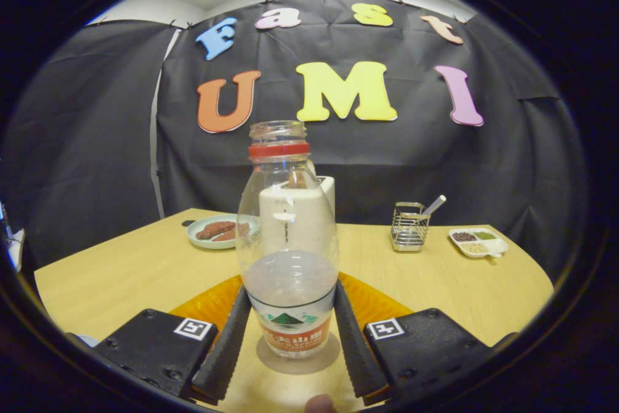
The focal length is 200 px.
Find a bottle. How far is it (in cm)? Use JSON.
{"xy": [286, 239], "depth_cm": 10.3}
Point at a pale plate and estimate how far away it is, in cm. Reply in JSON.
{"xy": [196, 227], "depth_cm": 55.9}
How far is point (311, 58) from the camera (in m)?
0.607
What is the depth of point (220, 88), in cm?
75.6
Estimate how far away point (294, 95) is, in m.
0.657
